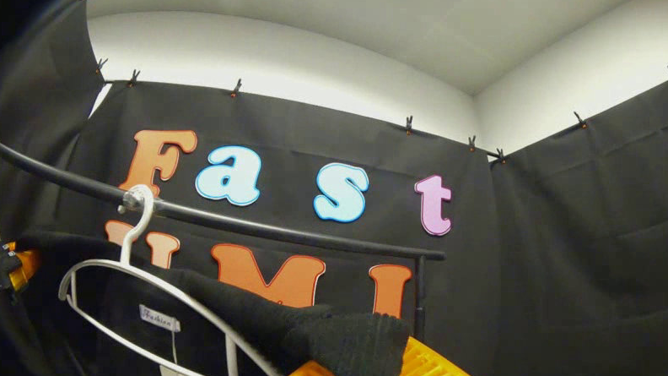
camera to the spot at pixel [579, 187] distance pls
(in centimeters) 80.4 cm
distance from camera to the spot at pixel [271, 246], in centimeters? 86.3 cm
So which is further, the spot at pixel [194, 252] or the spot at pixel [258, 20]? the spot at pixel [258, 20]
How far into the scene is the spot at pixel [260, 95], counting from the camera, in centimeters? 114.3 cm
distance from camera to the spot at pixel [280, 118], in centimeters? 111.4 cm
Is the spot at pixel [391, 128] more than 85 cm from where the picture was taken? yes
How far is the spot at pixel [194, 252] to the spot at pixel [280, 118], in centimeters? 69.7 cm
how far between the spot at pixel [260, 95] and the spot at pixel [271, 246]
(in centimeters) 76.0 cm
